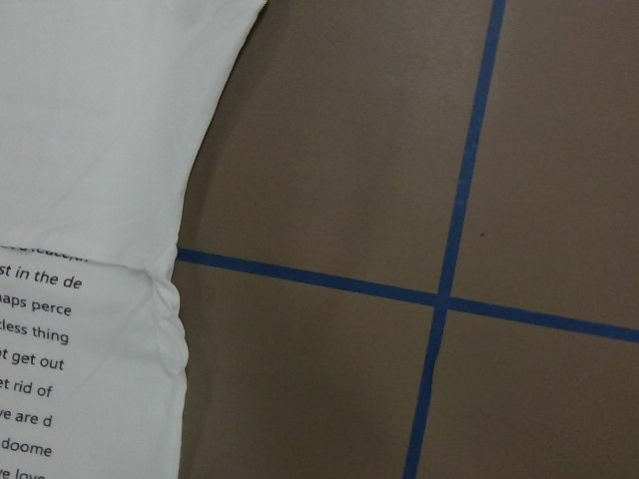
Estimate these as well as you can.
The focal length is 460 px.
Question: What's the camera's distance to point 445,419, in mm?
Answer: 355 mm

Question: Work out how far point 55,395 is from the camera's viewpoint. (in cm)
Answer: 35.2 cm

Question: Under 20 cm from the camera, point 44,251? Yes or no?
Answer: No

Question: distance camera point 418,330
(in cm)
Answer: 35.6 cm

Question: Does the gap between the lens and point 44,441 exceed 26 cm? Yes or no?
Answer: Yes

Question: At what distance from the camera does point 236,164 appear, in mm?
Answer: 360 mm

